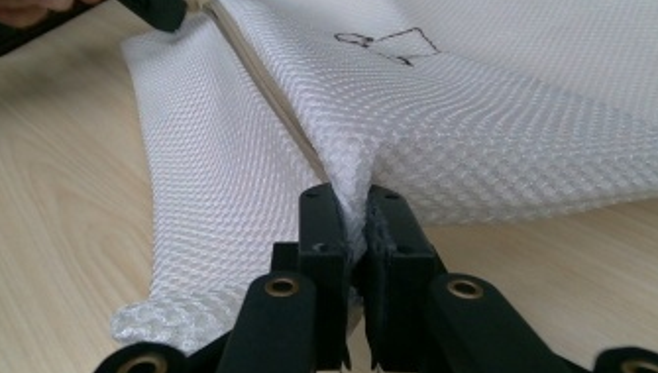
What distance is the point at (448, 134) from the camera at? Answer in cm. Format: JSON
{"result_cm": 12.1}

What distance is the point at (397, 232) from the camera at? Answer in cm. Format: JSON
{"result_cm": 8.0}

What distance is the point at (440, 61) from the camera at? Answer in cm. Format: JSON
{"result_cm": 22.8}

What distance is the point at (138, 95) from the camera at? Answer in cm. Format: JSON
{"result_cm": 27.4}

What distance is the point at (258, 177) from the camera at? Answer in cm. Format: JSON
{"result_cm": 18.5}

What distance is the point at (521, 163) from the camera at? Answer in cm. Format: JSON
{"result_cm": 12.5}

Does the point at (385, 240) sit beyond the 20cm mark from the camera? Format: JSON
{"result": false}

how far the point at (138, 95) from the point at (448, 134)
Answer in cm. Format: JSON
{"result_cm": 22.6}

